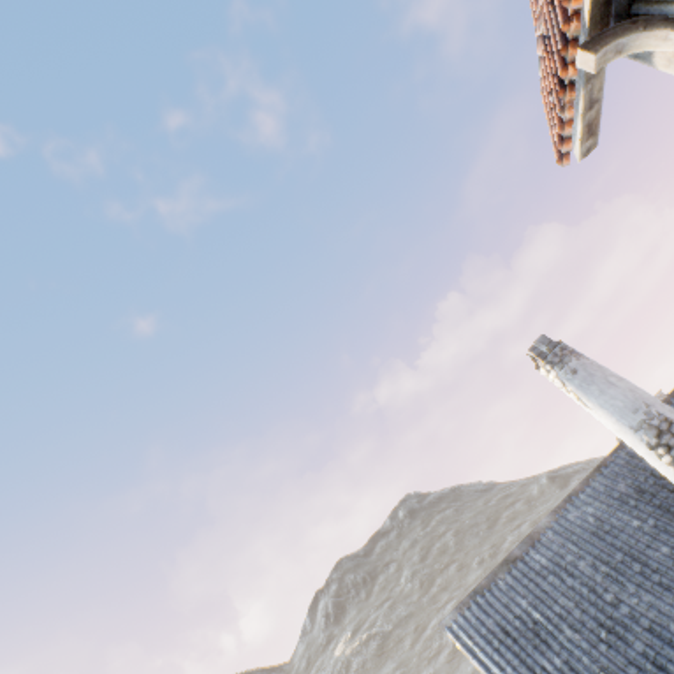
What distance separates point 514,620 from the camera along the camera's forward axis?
34.2 ft

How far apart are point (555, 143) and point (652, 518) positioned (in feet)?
27.6

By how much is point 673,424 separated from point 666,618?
10.3ft

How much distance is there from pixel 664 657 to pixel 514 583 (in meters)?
3.23

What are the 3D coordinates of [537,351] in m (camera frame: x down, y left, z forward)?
(0.35, -3.87, 10.83)

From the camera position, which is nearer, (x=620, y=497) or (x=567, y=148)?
(x=567, y=148)

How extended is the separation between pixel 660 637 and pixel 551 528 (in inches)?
128

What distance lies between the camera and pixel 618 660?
8.63 metres

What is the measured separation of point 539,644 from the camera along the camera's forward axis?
31.9 ft

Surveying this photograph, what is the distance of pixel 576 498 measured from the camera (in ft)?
38.9

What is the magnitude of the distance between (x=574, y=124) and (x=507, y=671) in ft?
30.4

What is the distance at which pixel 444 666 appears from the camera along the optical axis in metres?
57.1

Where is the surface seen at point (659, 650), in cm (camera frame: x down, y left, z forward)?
(497, -507, 840)

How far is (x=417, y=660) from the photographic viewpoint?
210 ft

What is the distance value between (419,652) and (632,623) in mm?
66644

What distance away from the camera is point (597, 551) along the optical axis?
34.5ft

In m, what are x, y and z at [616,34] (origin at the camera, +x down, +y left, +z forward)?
(-2.04, -1.92, 4.03)

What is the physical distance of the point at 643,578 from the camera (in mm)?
9520

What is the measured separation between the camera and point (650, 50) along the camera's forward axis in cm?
406
